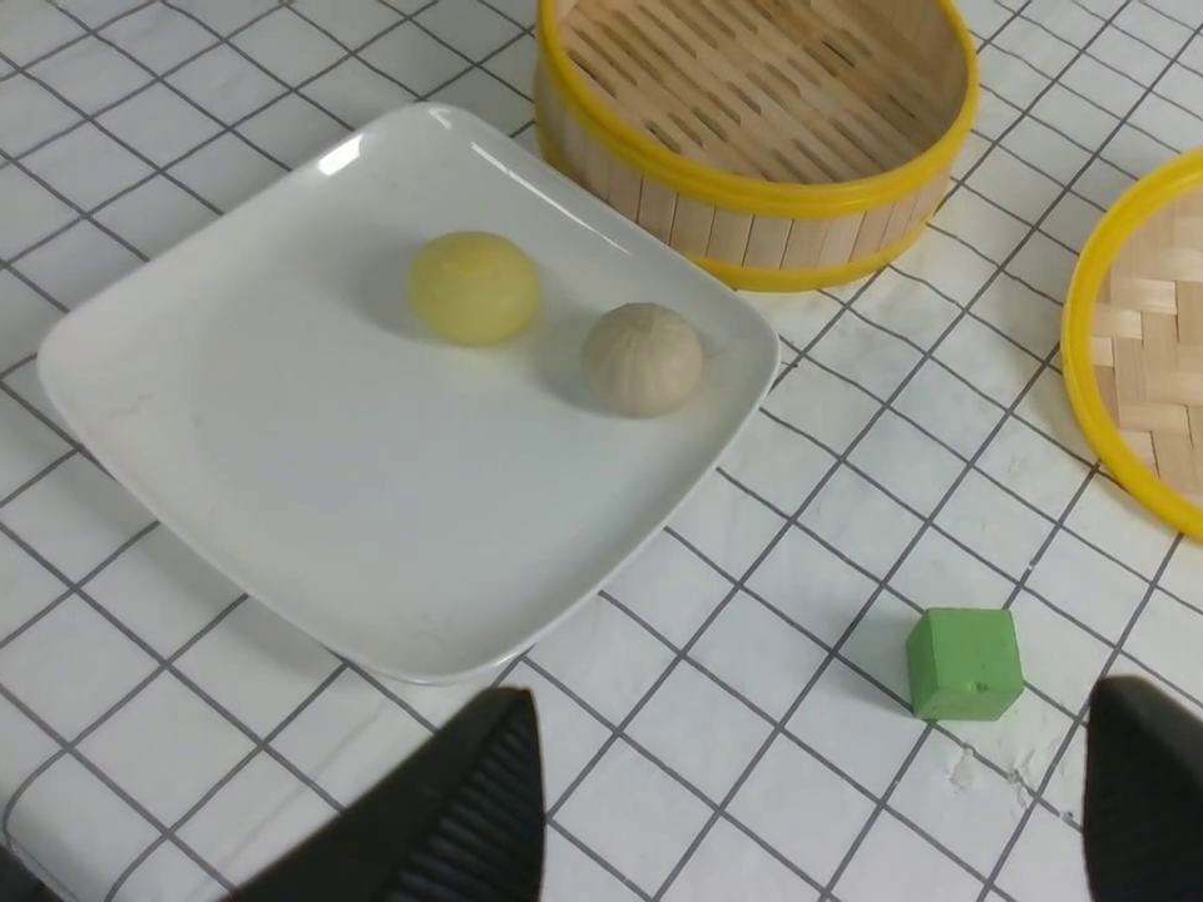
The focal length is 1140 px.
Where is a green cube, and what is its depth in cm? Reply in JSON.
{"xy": [965, 672], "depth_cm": 41.9}
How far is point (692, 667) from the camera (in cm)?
44.1
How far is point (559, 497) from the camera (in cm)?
46.7
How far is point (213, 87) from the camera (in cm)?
56.9
